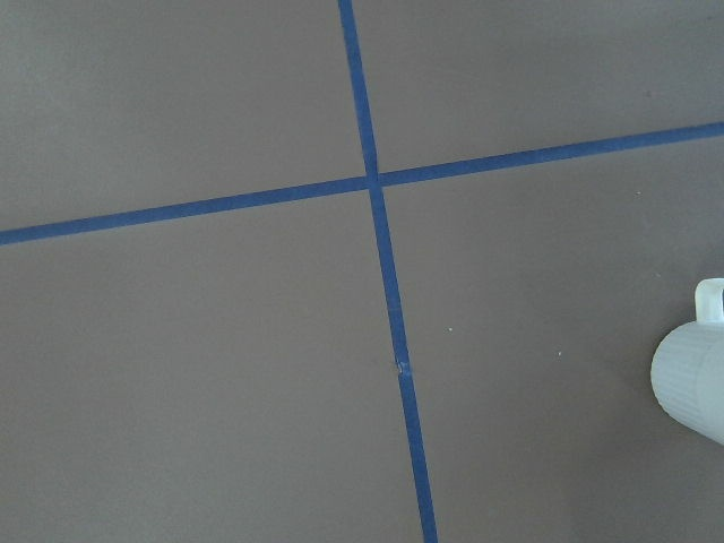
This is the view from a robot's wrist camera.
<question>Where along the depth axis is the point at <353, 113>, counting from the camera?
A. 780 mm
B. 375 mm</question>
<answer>B. 375 mm</answer>
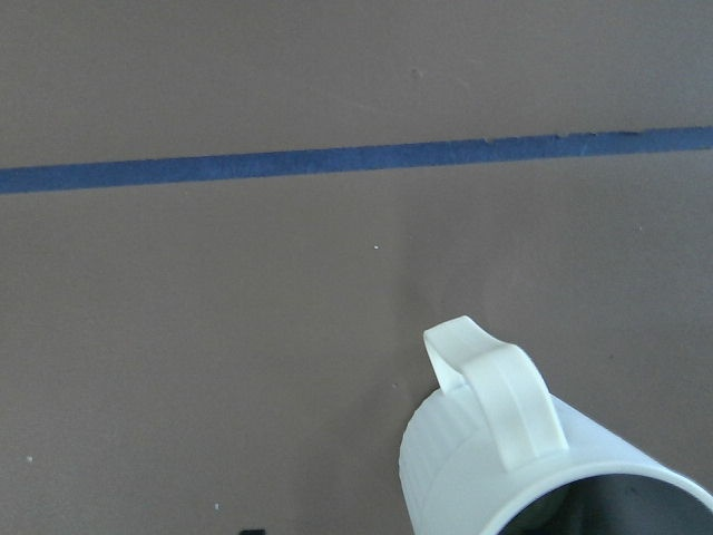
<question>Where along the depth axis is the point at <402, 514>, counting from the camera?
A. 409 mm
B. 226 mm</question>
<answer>B. 226 mm</answer>
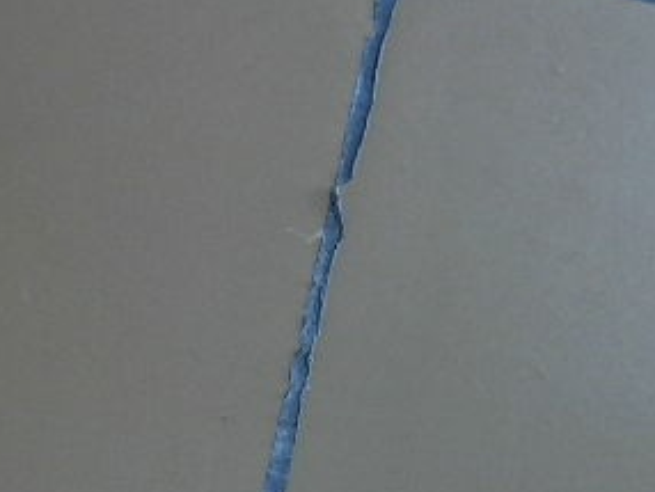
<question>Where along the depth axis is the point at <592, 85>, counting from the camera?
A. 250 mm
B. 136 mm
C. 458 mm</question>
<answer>C. 458 mm</answer>
